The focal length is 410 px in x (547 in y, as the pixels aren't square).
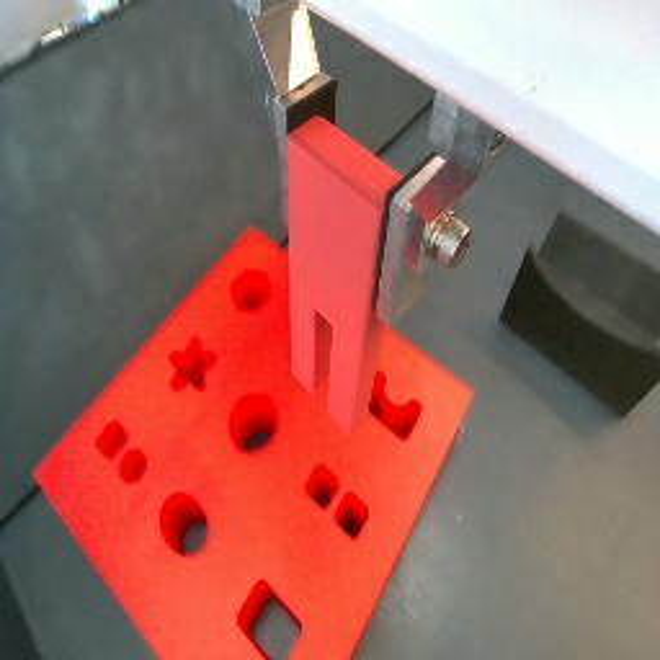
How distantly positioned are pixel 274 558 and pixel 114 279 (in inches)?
8.99

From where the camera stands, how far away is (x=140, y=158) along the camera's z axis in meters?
0.359

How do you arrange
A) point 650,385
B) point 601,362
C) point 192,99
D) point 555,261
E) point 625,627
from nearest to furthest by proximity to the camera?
point 625,627
point 650,385
point 601,362
point 192,99
point 555,261

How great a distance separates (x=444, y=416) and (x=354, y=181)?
210 millimetres

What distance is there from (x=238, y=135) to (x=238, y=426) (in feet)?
0.734

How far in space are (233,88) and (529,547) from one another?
403 millimetres

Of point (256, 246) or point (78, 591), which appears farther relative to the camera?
point (256, 246)

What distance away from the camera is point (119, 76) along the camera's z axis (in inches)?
13.77

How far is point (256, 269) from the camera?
363 millimetres

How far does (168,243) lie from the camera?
0.374 m

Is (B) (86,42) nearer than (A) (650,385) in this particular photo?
No

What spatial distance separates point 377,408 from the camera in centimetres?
32.7

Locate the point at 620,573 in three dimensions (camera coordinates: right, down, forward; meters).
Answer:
(0.216, 0.131, 0.291)

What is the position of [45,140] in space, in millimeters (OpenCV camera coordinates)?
(-224, -117, 323)

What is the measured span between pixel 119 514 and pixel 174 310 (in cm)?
15.1

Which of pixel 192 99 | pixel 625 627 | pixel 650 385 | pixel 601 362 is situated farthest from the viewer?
pixel 192 99

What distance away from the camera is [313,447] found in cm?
28.8

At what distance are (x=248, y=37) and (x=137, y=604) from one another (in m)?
0.389

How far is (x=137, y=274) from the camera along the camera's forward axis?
0.361 metres

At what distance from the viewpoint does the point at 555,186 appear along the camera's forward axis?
18.54 inches

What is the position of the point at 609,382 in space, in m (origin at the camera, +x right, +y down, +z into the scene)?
(0.241, 0.031, 0.335)

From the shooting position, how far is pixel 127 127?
0.354 m

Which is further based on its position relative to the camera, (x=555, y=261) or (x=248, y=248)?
(x=555, y=261)
